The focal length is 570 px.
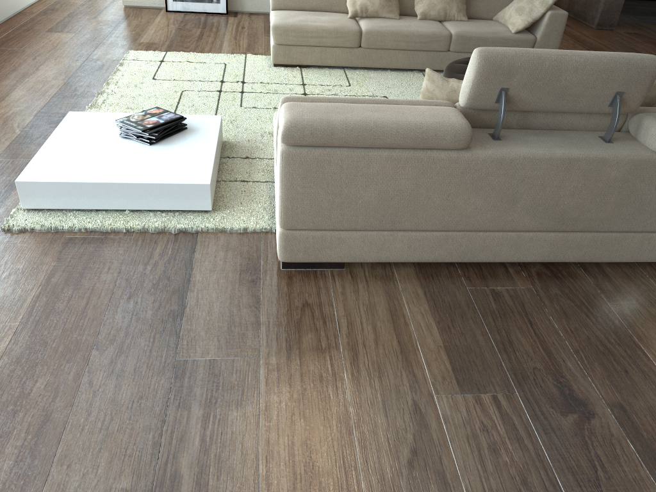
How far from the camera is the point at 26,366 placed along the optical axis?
6.43 feet

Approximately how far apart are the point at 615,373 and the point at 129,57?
4.48 m

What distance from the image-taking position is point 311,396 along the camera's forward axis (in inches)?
76.1

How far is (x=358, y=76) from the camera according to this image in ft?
16.0

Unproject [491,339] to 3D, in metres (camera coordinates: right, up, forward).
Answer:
(0.64, -0.37, 2.23)

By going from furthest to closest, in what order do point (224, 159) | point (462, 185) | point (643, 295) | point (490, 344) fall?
point (224, 159), point (643, 295), point (462, 185), point (490, 344)

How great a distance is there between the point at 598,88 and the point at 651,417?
1.30 meters

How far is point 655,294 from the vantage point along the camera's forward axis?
2.55 metres

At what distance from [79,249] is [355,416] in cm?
149

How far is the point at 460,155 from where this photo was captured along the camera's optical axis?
2270mm

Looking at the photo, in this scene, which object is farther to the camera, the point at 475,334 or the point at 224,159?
the point at 224,159

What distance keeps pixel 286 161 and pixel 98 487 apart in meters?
1.28

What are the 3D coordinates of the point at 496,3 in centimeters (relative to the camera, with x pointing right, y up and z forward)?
(159, 228, 534)

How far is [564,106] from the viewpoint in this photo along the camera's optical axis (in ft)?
7.92

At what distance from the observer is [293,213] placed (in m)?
2.35

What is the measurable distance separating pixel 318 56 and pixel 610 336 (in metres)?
3.52

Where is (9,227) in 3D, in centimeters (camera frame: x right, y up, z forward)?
(-147, 9, 263)

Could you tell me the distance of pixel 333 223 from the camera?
239cm

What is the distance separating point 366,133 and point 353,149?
9 cm

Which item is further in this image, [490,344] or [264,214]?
[264,214]

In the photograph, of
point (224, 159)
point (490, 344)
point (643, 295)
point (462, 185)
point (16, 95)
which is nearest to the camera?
point (490, 344)

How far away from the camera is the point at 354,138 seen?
218 centimetres

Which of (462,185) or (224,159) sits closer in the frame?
(462,185)
